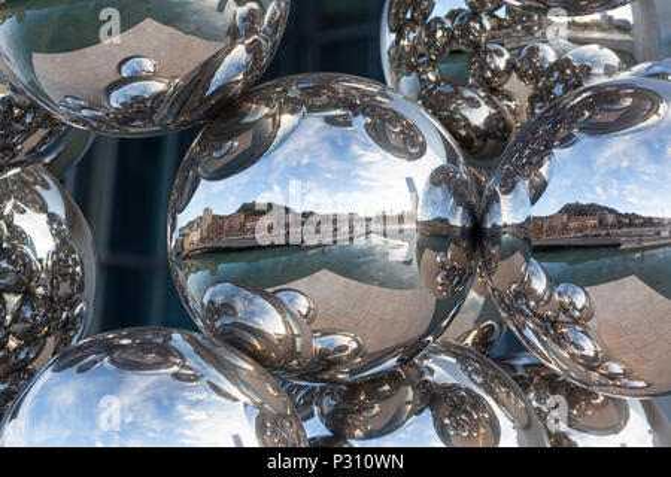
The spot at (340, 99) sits 14.4 feet from the camera.
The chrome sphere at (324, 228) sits 13.7 feet from the camera.
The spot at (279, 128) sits 14.1 feet from the camera.
